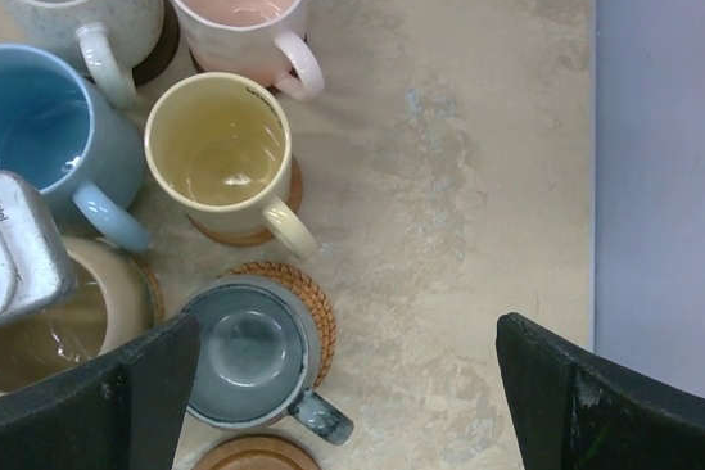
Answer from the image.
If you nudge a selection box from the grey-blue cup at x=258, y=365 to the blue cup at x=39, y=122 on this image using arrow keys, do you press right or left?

left

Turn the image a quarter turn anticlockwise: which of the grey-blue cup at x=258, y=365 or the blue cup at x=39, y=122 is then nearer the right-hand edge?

the grey-blue cup

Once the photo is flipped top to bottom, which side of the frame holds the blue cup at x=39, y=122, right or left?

left

